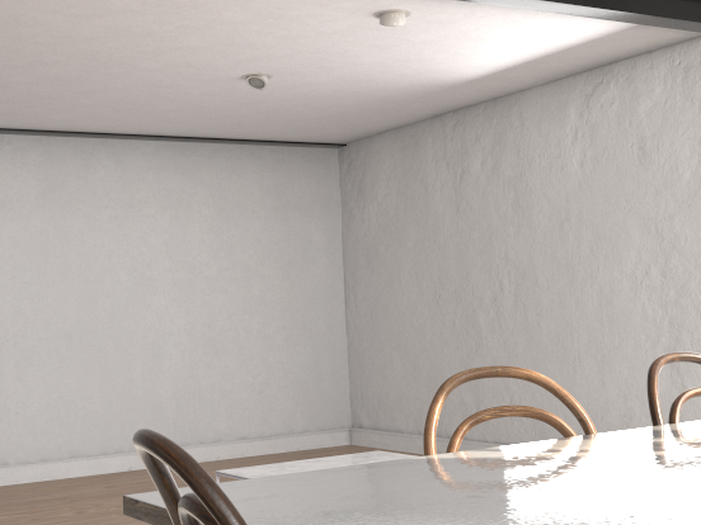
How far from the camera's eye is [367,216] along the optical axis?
355 inches

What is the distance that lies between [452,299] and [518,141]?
131 cm

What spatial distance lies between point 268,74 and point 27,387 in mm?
3034

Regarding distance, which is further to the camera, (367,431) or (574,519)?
(367,431)

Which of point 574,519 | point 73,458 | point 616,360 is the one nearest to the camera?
point 574,519

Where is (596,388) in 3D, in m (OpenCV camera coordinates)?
(1.49, 0.76, 6.83)

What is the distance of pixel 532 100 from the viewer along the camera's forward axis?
23.9 feet

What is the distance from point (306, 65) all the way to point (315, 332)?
3323 millimetres

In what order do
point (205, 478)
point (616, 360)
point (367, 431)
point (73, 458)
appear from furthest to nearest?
1. point (367, 431)
2. point (73, 458)
3. point (616, 360)
4. point (205, 478)

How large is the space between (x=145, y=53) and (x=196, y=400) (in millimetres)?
3465

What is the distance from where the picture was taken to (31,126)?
307 inches

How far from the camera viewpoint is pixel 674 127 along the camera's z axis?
6.25m

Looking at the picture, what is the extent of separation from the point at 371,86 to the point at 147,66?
1493mm

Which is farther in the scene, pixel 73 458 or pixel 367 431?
pixel 367 431

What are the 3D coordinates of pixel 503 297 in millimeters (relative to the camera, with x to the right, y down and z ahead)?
(1029, 233, 7568)

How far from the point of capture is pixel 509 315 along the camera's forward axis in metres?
7.51

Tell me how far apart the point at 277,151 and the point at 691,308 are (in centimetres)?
399

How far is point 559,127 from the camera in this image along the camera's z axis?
706 centimetres

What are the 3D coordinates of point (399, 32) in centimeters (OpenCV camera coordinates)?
(25, -117, 566)

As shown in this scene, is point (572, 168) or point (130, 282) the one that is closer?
point (572, 168)

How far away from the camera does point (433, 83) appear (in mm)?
6958

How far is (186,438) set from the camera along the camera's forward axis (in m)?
8.54

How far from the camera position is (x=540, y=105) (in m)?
7.21
